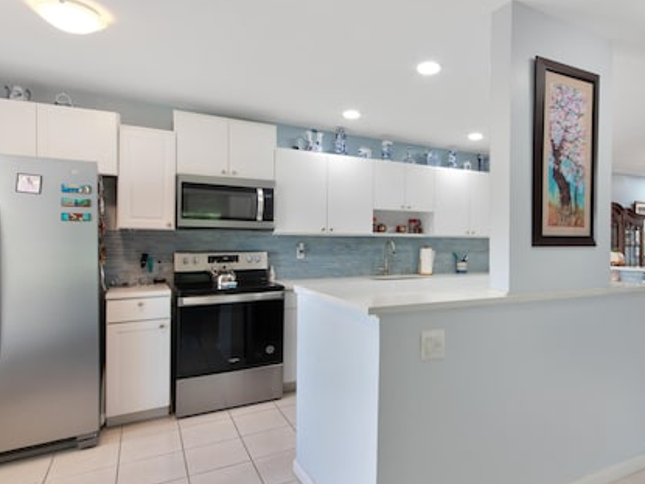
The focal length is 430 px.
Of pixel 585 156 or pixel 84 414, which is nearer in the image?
pixel 585 156

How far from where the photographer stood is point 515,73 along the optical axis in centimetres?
194

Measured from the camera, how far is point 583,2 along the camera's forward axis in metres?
1.90

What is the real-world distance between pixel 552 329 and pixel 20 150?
3.57m

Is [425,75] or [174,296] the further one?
[174,296]

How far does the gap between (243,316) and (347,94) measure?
6.36 ft

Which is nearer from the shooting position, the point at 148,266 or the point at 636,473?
the point at 636,473

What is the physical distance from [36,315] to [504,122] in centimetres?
285

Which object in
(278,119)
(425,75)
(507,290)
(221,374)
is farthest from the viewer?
(278,119)

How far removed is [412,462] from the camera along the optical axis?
1669 millimetres

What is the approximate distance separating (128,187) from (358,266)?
2.26m

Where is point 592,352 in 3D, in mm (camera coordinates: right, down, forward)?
(1425, 582, 2058)

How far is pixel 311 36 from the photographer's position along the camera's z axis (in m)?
2.46

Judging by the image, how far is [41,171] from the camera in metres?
2.79

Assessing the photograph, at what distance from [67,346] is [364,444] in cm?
206

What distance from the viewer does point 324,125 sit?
169 inches

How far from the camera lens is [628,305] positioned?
215cm

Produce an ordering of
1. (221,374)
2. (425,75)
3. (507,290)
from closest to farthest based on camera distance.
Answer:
(507,290), (425,75), (221,374)

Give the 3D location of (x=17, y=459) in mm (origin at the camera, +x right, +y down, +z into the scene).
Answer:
(-1789, 1305, 2830)

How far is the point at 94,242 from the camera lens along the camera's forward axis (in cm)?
290

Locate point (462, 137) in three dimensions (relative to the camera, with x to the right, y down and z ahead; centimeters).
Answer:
(155, -114, 452)

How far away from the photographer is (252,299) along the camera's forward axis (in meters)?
3.54

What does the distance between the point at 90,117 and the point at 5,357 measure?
170cm
